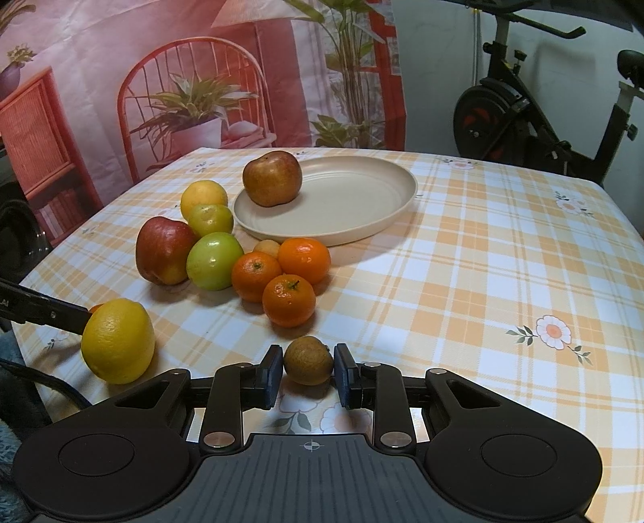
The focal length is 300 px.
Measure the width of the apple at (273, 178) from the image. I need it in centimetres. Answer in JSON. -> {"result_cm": 6.6}
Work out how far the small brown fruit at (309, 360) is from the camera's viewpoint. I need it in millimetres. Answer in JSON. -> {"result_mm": 139}
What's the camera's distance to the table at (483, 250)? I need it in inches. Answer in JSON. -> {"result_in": 9.1}
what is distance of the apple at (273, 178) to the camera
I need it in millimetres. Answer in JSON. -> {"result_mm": 303}
